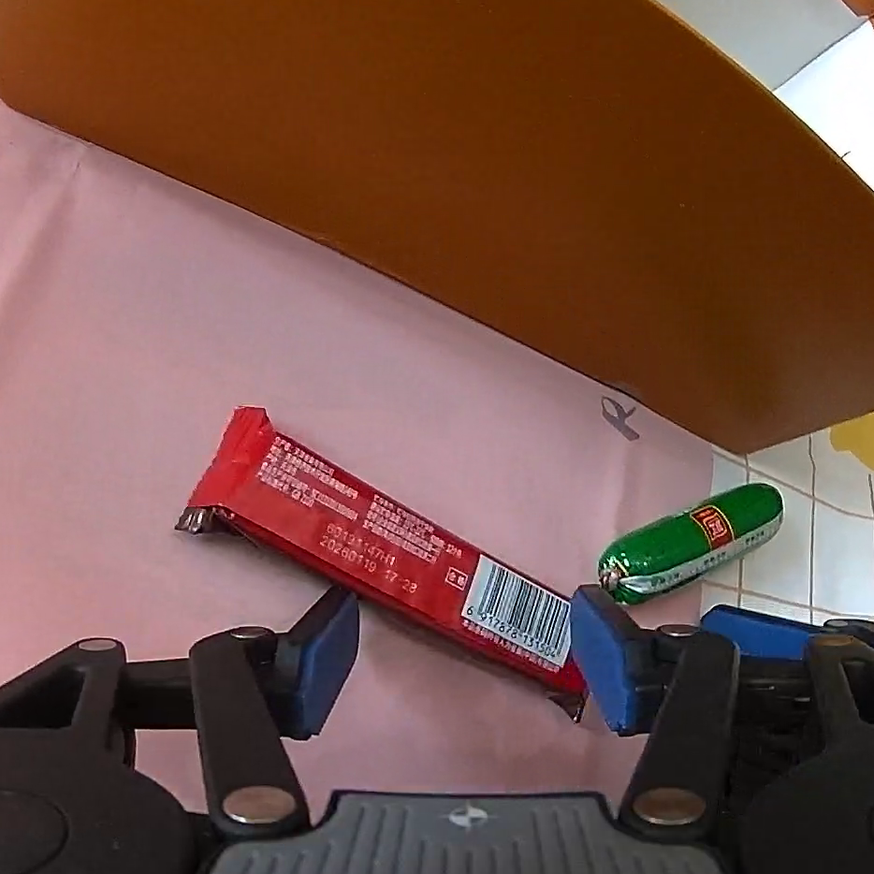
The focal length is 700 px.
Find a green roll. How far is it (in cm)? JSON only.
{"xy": [669, 552], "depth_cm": 20.1}
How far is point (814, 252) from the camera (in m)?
0.151
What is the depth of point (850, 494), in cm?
29.6
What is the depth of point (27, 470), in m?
0.140
